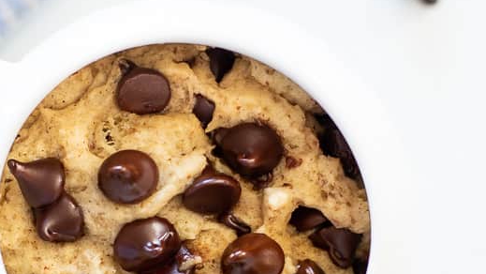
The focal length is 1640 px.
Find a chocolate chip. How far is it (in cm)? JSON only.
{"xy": [145, 244], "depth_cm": 30.6}
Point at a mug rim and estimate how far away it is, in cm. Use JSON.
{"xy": [129, 36], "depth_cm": 30.6}
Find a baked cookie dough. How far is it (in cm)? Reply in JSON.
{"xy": [183, 224], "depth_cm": 31.6}
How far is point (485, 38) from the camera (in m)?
0.392
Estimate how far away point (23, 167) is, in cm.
30.5
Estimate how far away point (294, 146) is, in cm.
31.7
